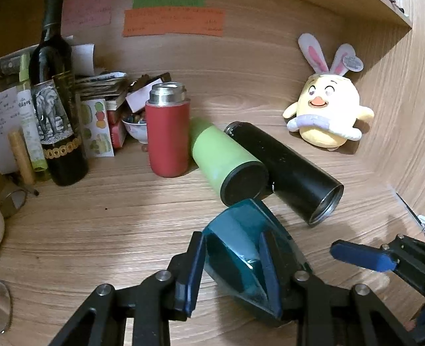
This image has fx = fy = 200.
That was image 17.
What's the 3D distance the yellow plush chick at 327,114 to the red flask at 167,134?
The distance separating the yellow plush chick at 327,114 and the red flask at 167,134 is roughly 31.5 cm.
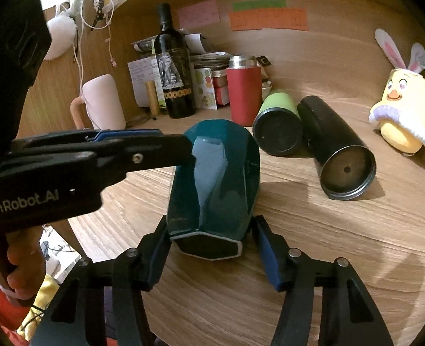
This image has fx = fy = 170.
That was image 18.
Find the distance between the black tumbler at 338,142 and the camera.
From the viewpoint of this photo, the black tumbler at 338,142 is 12.3 cm away.
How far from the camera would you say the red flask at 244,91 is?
The red flask at 244,91 lies at roughly 26.2 cm from the camera.
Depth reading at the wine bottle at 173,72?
The estimated depth of the wine bottle at 173,72 from the camera is 32.2 cm.
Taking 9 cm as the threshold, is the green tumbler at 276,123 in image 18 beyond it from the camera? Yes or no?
Yes.
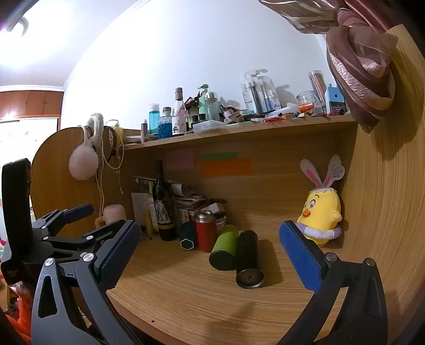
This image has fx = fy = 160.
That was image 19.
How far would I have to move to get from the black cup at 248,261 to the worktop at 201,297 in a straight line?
The black cup at 248,261 and the worktop at 201,297 are 13.3 cm apart.
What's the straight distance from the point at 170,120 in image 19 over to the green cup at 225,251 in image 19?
Between the point at 170,120 in image 19 and the green cup at 225,251 in image 19, the distance is 42.5 cm.
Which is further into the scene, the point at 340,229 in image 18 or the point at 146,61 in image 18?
Ranking the point at 340,229 in image 18 and the point at 146,61 in image 18 by depth, the farther comes out as the point at 146,61 in image 18.
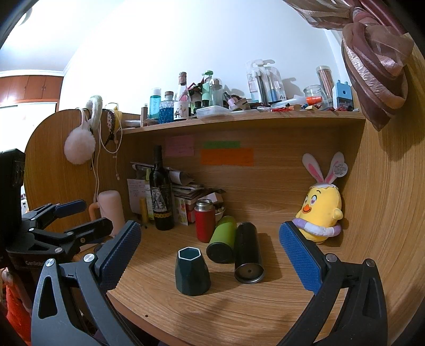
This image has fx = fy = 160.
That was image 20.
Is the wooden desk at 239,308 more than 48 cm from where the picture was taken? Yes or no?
No.
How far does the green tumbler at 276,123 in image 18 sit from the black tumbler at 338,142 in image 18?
The vector from the black tumbler at 338,142 in image 18 to the green tumbler at 276,123 in image 18 has a length of 8.3 cm.
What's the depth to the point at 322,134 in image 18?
The distance from the camera to the point at 322,134 in image 18 comes out to 14.9 cm.
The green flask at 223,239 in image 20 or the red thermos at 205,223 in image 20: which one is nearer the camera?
Checking the green flask at 223,239 in image 20 against the red thermos at 205,223 in image 20, the one with less depth is the green flask.
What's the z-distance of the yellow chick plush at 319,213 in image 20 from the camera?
The yellow chick plush at 319,213 in image 20 sits 36.5 cm from the camera.
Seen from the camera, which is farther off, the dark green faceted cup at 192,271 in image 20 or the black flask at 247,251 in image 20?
Between the dark green faceted cup at 192,271 in image 20 and the black flask at 247,251 in image 20, the greater distance from the camera belongs to the black flask.
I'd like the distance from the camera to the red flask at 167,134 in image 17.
The distance from the camera to the red flask at 167,134 in image 17 comes out to 25.5 cm.
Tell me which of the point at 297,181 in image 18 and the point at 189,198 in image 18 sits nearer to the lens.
Of the point at 297,181 in image 18 and the point at 189,198 in image 18, the one in front from the camera's view is the point at 189,198 in image 18.
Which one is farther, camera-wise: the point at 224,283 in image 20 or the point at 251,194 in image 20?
Of the point at 224,283 in image 20 and the point at 251,194 in image 20, the more distant from the viewpoint is the point at 251,194 in image 20.
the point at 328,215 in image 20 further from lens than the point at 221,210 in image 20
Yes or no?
No.
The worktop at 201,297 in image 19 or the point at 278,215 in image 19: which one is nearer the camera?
Of the worktop at 201,297 in image 19 and the point at 278,215 in image 19, the lower depth value goes to the worktop at 201,297 in image 19.
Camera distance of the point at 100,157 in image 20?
Measured from the camera, the point at 100,157 in image 20 is 48.9 cm away.
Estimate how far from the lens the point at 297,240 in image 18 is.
The distance between the lens and the point at 297,240 in image 18 is 11.8 cm.
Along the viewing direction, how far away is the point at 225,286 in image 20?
The camera is separated from the point at 225,286 in image 20 by 29.2 cm.
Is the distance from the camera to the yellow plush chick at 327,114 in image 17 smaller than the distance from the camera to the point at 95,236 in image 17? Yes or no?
No.
